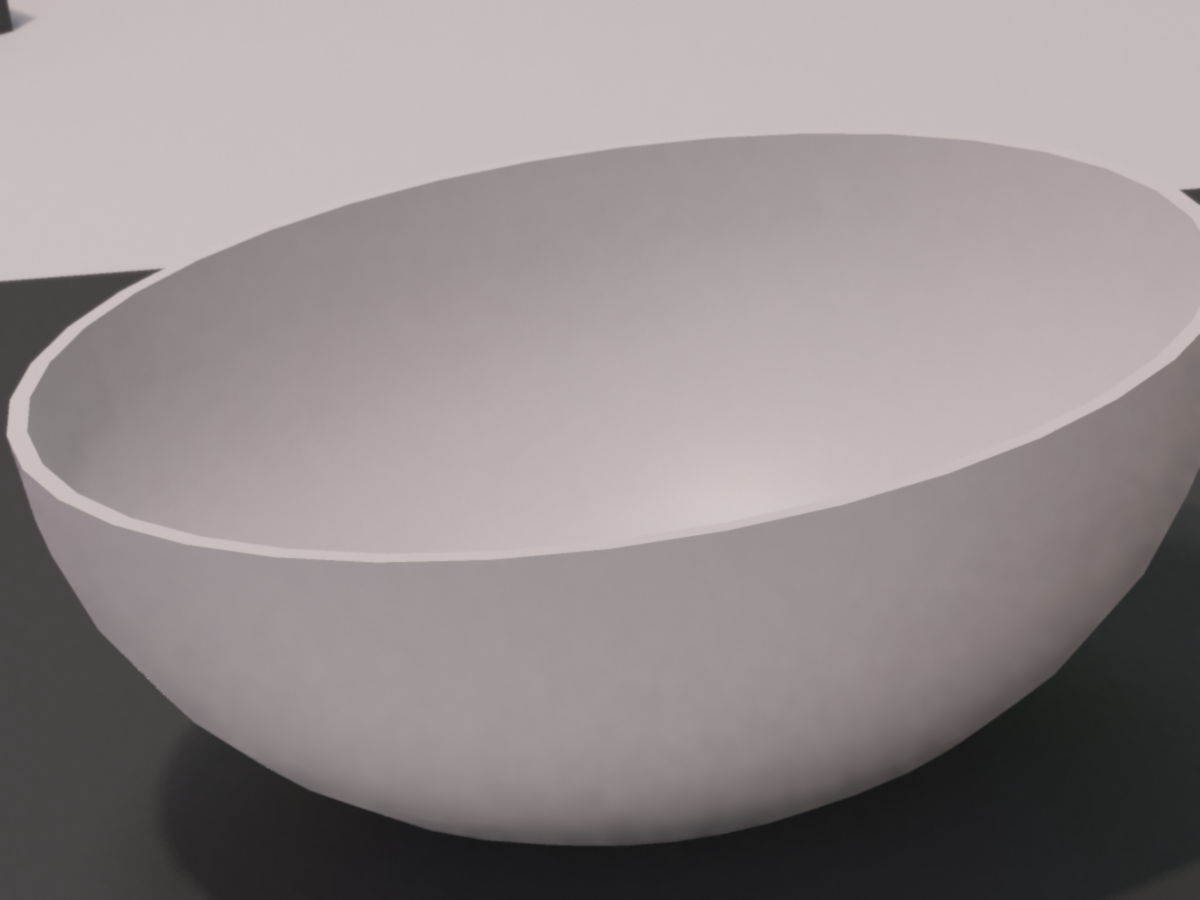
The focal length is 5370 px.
the bowl located at x=627, y=418 camera distance	88.4 centimetres
point x=278, y=40 depth	123.1 centimetres
viewer distance to point x=391, y=57	120.4 centimetres
point x=743, y=115–the bowl located at x=627, y=418 distance	25.1 centimetres
point x=743, y=115 z distance from camera	112.5 centimetres
point x=943, y=455 or point x=106, y=225 in front	point x=943, y=455
point x=669, y=321 depth	88.7 centimetres
point x=734, y=42 z-depth	117.8 centimetres
